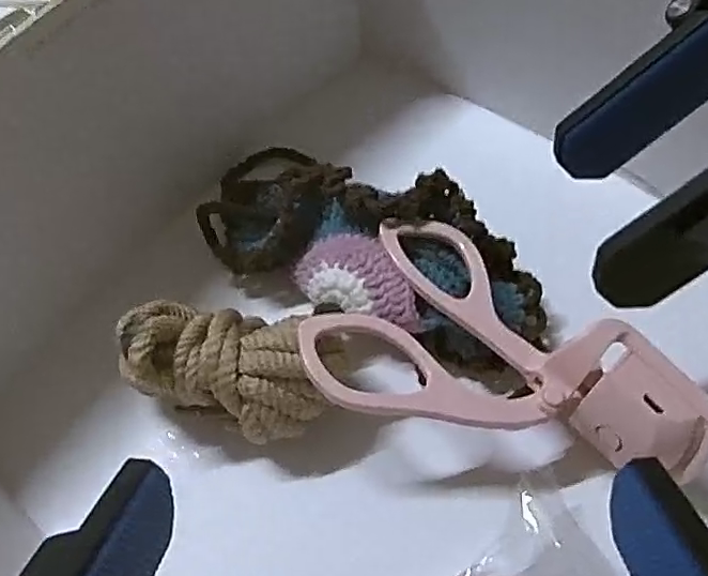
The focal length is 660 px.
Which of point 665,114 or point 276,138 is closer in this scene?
point 665,114

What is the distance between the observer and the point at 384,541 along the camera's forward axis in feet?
0.64

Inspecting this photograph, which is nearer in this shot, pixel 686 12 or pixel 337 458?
pixel 686 12

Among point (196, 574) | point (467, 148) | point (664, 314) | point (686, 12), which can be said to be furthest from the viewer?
point (467, 148)

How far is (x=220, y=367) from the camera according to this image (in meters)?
0.19

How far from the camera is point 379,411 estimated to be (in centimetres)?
18.3

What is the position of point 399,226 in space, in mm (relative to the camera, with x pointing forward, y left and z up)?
(217, -15, 20)

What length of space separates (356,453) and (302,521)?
0.03 meters

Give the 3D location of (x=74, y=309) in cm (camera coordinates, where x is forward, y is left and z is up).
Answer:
(25.3, 11.5, -0.9)

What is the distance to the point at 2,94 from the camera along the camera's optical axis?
19.0 cm

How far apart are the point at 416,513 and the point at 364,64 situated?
0.21 meters

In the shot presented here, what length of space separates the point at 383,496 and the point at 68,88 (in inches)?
6.88

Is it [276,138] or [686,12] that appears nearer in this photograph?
[686,12]

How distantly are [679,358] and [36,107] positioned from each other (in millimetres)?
242

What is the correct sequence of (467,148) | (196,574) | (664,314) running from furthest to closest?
(467,148) > (664,314) > (196,574)

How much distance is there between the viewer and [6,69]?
186 mm

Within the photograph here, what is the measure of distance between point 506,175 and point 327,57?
0.332 ft

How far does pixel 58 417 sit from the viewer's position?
23.1 cm

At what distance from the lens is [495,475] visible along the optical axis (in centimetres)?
20.2

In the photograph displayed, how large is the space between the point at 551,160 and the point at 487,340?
110 millimetres

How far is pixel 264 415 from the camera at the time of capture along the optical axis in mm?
198

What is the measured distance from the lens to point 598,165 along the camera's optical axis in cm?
15.0

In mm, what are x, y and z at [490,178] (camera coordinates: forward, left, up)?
(266, -56, 45)
